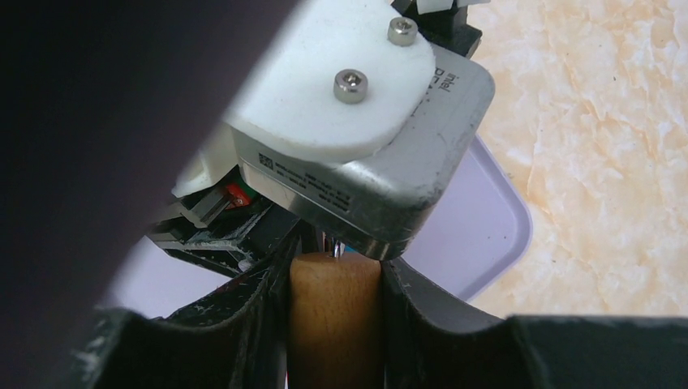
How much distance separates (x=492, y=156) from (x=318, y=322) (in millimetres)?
243

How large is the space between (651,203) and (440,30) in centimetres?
36.2

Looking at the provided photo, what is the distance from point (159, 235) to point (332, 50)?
0.117m

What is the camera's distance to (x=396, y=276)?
0.099 meters

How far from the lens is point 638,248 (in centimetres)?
32.0

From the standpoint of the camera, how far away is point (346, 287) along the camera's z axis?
10.1cm

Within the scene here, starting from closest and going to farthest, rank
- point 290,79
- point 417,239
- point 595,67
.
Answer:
point 290,79, point 417,239, point 595,67

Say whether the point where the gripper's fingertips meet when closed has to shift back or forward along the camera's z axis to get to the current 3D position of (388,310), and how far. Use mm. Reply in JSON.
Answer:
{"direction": "back", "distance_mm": 49}

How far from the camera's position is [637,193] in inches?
12.57

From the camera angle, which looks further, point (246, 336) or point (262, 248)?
point (262, 248)

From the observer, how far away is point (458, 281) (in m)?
0.296

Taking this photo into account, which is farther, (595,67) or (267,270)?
(595,67)

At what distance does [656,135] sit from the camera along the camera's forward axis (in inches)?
12.63

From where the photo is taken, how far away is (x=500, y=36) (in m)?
0.299

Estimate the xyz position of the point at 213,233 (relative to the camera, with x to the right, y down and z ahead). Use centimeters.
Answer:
(-4.2, 1.2, 11.4)

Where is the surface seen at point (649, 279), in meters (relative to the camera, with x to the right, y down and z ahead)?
(0.284, 0.077, 0.322)

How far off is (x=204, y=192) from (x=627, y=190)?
371mm

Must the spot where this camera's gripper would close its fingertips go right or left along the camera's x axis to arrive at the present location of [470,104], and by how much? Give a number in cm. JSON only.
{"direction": "right", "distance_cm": 2.7}

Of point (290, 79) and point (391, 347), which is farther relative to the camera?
point (391, 347)

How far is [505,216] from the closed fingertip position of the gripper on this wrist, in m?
0.208

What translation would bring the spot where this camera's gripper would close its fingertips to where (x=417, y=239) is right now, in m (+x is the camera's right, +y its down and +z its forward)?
(0.064, 0.015, 0.141)

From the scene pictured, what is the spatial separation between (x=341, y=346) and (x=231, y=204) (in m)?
0.052

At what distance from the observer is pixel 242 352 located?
64 millimetres

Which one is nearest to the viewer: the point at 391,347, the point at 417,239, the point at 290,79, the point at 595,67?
the point at 290,79

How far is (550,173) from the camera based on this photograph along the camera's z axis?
30.8cm

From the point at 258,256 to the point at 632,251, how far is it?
0.362 meters

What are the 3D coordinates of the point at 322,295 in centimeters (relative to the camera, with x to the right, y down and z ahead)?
(-0.6, 2.8, 9.9)
